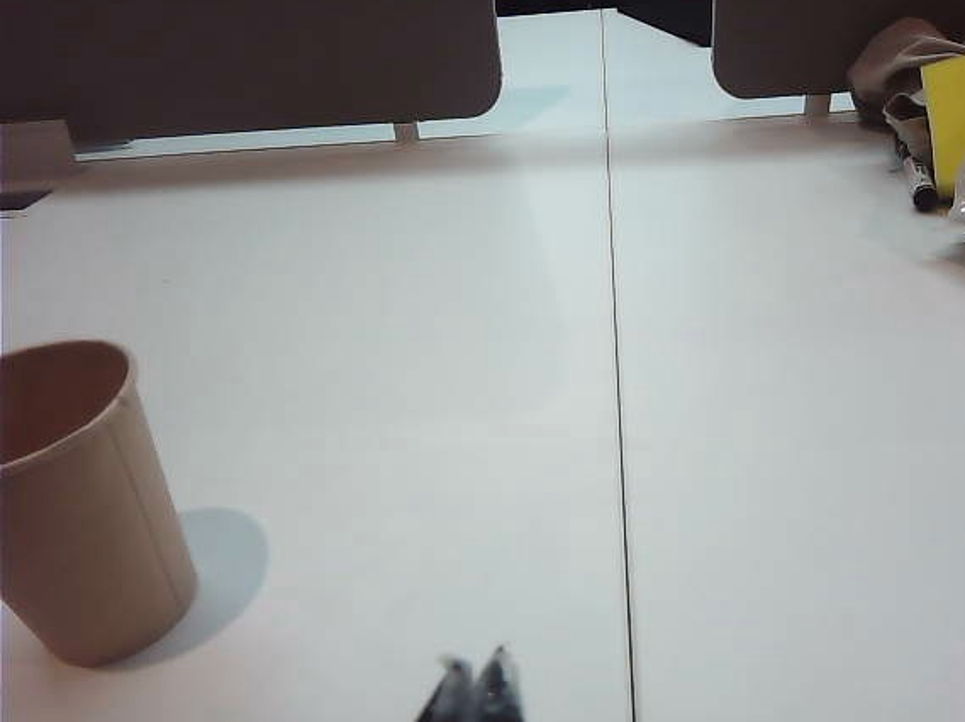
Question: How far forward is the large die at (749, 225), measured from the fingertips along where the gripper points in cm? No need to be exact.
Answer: I don't see a large die.

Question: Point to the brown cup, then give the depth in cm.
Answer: (83, 502), 23 cm

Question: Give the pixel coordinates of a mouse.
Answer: I don't see a mouse.

